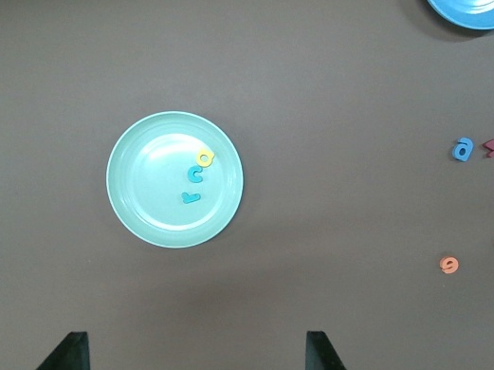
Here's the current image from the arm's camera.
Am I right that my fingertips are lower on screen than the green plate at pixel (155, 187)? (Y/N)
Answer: Y
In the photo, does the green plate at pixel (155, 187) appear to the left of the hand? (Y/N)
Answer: Y
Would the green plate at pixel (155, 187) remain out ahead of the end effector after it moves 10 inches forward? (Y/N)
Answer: Y
